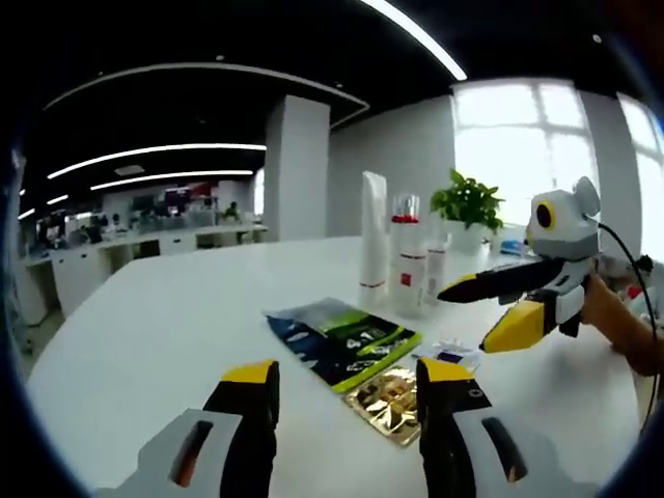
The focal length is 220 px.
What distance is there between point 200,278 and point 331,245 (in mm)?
563

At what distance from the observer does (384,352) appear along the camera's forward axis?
199mm

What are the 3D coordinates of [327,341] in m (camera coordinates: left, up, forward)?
(0.016, -0.082, 0.216)

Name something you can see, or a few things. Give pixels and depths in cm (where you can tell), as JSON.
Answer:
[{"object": "white table", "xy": [145, 311]}, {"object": "slimmer bottle", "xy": [436, 270], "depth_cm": 31.0}]

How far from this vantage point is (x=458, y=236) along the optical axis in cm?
86.4

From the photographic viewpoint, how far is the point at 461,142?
6.549 ft

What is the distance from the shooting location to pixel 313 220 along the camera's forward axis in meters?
2.855

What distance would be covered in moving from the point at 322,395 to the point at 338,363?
40mm

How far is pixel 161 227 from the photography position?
2.481 m

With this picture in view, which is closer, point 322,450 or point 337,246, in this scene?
point 322,450

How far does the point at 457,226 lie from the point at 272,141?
2.691 meters

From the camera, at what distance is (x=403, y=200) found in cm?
33.8

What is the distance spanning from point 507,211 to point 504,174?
0.388 meters

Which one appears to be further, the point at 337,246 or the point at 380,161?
the point at 380,161

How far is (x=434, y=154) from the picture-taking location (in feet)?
7.441

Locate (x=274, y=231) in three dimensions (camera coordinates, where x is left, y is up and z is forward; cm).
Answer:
(87.4, 38.1, 270.1)

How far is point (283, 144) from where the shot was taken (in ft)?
7.832

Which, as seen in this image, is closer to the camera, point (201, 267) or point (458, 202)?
point (201, 267)
